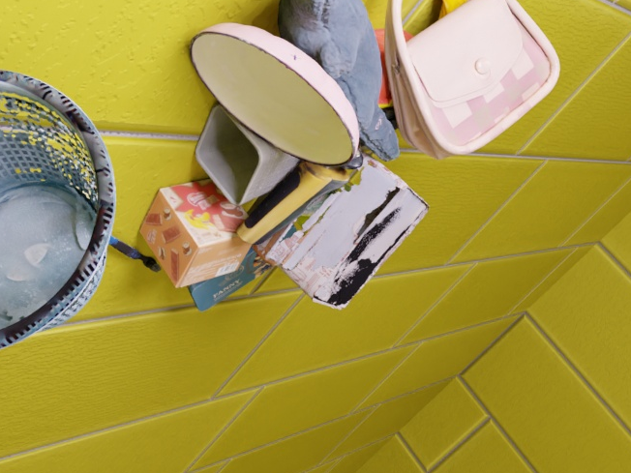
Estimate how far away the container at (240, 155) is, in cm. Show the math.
Edges: (210, 109), (294, 168)
True size ≈ 11.7 cm
Size in the image = √((294 − 210)² + (168 − 109)²) = 103 px
Focal length ≈ 890 px
Distance = focal length × true size ÷ size in the image = 890 × 11.7 ÷ 103 = 101.1 cm
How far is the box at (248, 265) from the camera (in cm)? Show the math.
Edges: (189, 292), (292, 222)
True size ≈ 17.2 cm
Size in the image = √((292 − 189)² + (292 − 222)²) = 125 px
Distance = focal length × true size ÷ size in the image = 890 × 17.2 ÷ 125 = 122.5 cm
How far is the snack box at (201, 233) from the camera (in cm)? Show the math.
Edges: (146, 243), (244, 212)
True size ≈ 12.3 cm
Size in the image = √((244 − 146)² + (243 − 212)²) = 103 px
Distance = focal length × true size ÷ size in the image = 890 × 12.3 ÷ 103 = 106.3 cm
